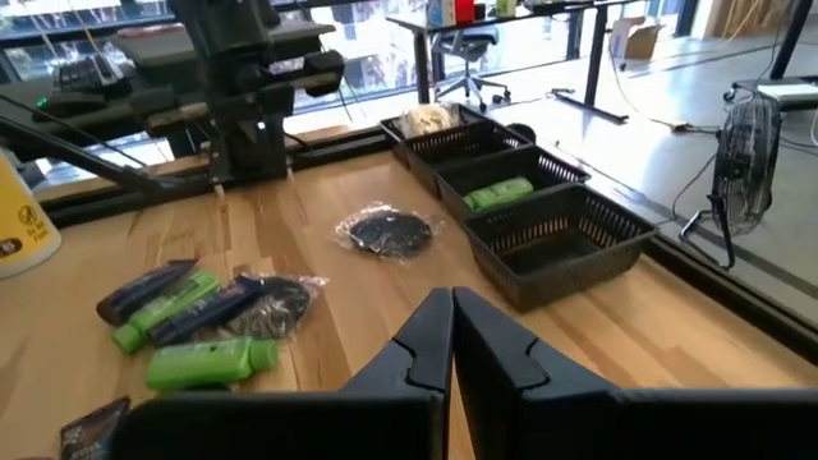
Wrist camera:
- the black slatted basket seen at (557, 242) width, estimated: 16 centimetres.
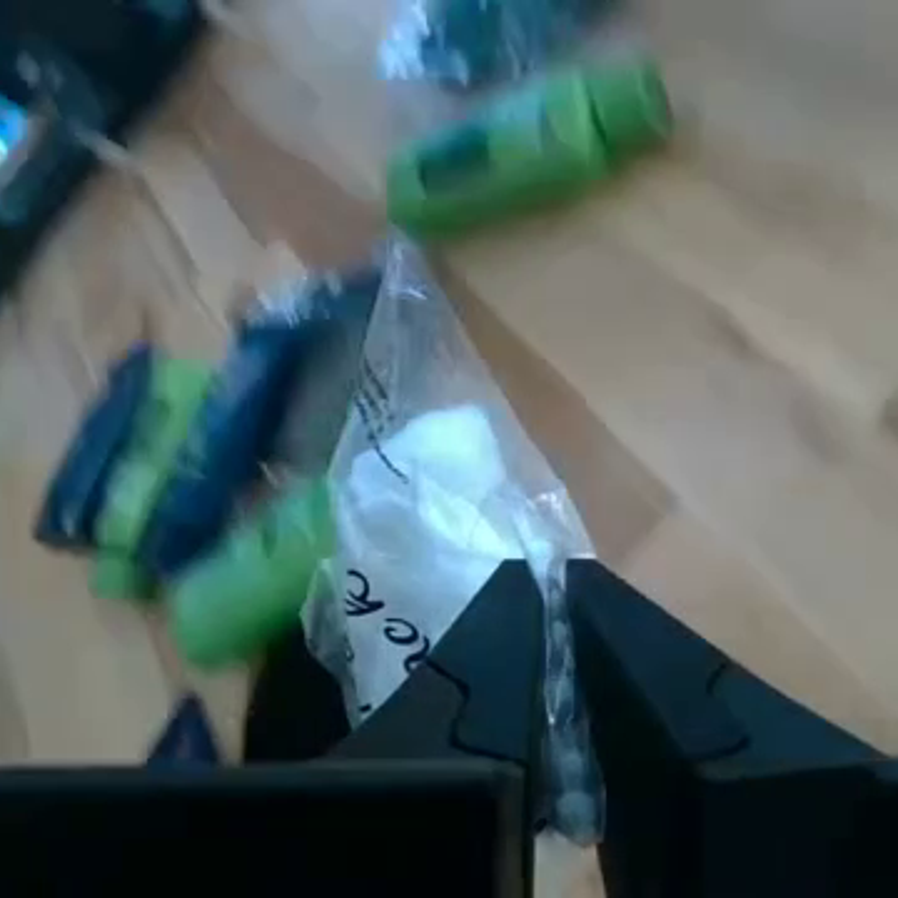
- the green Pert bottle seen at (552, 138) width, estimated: 4 centimetres.
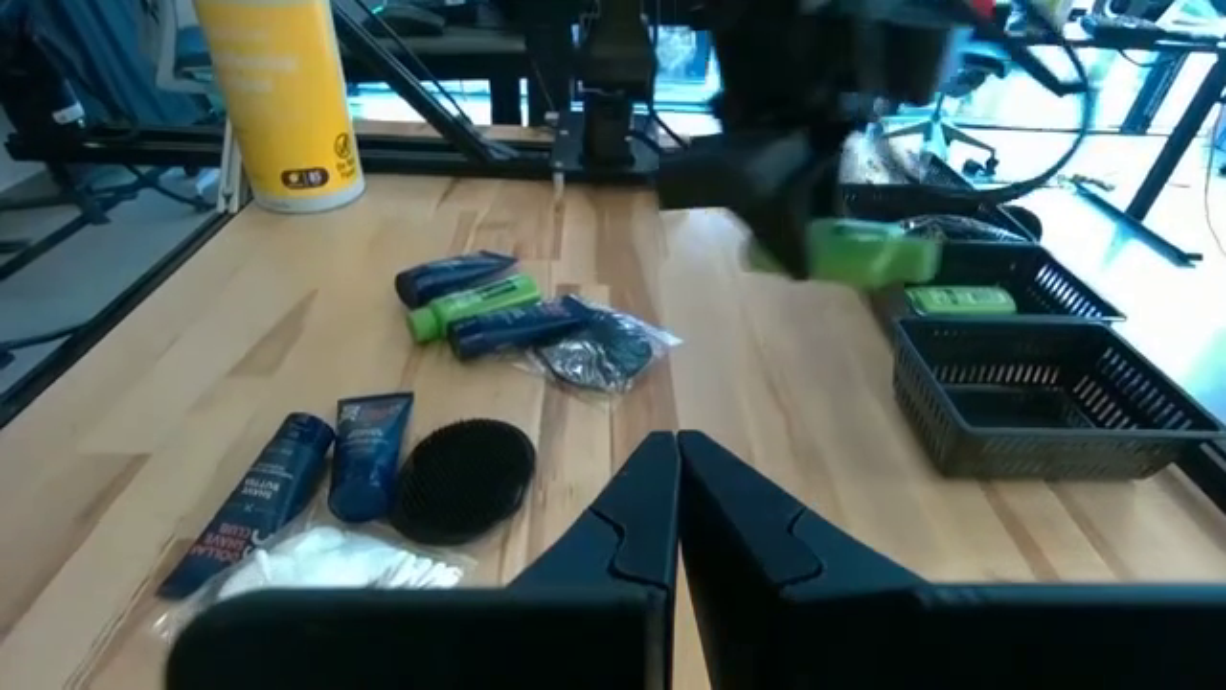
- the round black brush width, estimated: 7 centimetres.
